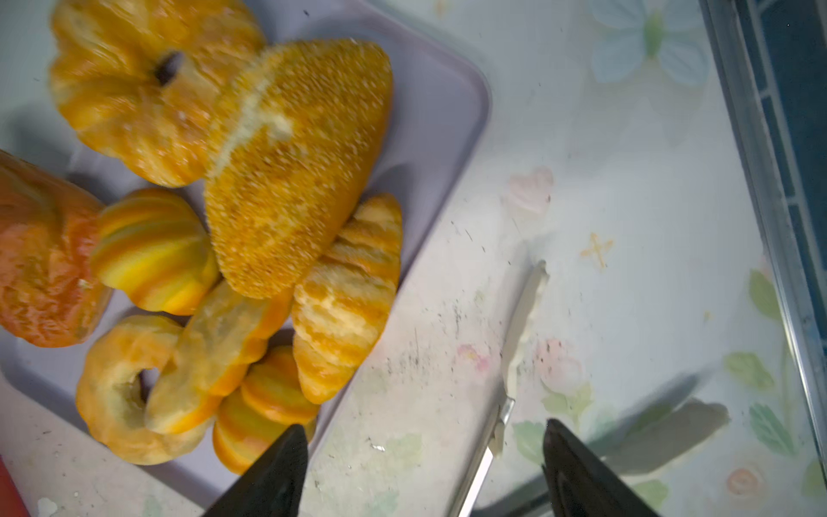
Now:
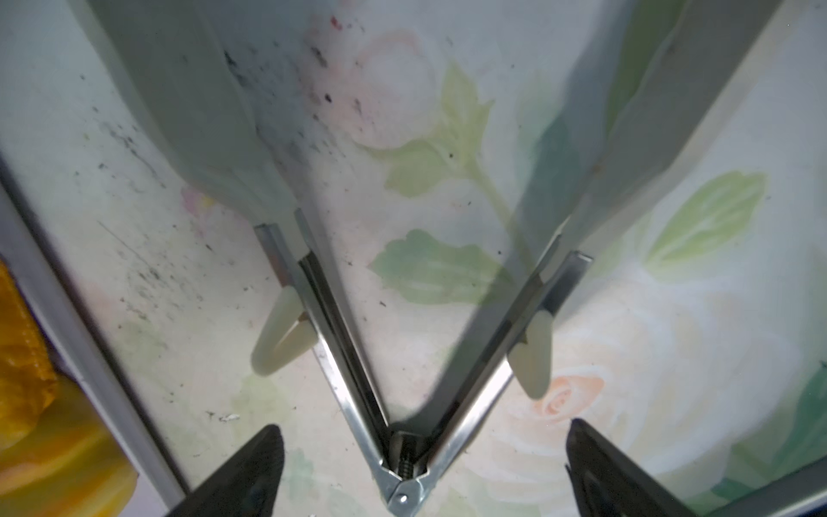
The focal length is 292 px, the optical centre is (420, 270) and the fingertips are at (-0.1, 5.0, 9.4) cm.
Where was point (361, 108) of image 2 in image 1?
[550, 371]
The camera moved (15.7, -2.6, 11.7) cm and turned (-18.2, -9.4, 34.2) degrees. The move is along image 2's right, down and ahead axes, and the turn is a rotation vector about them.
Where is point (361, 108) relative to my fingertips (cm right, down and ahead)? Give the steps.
Match in image 1: (550, 371)
Lens distortion: small
With the camera's turn undone = (550, 371) rotated by (18.2, 9.4, -34.2) degrees = (618, 173)
Shift in x = 618 - 361 = 257 px
Pixels from centre = 618 - 420 = 198 px
Depth = (focal length * move right - pixels from centre * move ahead) / shift = (292 * 15.7 - 198 * 11.7) / 257 = (4584.4 - 2316.6) / 257 = 2267.8 / 257 = 8.8 cm
Right of the camera: about -1.8 cm
Down from the camera: about -4.6 cm
Offset = (right, down, depth) - fingertips = (-1.8, -4.6, 8.8) - (-0.1, 5.0, 9.4) = (-1.7, -9.6, -0.6) cm
Would closing now pinch that exact spot? no
